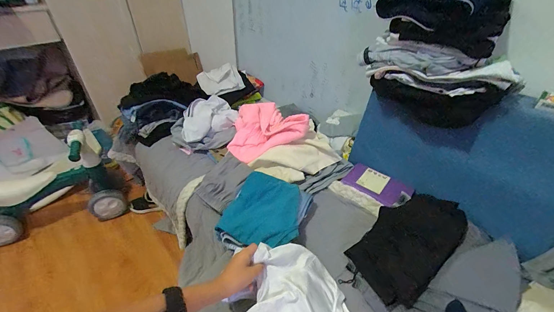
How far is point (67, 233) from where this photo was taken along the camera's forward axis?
1.24 metres

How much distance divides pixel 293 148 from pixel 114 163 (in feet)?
3.80

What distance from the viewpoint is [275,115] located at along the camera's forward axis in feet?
3.18

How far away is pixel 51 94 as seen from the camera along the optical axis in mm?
1867

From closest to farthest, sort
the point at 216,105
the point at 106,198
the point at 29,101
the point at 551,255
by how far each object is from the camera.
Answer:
the point at 551,255 < the point at 216,105 < the point at 106,198 < the point at 29,101

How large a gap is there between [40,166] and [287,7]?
5.772ft

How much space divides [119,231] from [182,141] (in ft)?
2.27

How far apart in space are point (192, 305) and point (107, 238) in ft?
3.81

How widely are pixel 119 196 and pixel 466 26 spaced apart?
4.820ft

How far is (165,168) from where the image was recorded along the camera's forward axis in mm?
1037

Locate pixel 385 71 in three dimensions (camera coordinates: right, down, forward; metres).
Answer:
(0.304, -0.234, 0.699)

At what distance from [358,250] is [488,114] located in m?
0.47

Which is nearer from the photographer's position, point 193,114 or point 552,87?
point 552,87

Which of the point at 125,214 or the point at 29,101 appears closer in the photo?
the point at 125,214

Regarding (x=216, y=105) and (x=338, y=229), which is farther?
(x=216, y=105)

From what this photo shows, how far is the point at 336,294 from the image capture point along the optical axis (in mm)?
519

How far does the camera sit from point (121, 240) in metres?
1.28

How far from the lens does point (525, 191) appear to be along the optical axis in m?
0.63

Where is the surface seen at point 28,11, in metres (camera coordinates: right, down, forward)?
(-1.584, -0.923, 1.600)

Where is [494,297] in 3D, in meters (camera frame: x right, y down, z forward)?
(0.412, 0.269, 0.476)

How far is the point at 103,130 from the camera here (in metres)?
1.87

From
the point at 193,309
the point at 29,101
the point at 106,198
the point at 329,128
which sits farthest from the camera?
the point at 29,101

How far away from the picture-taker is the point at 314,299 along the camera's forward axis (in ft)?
1.57
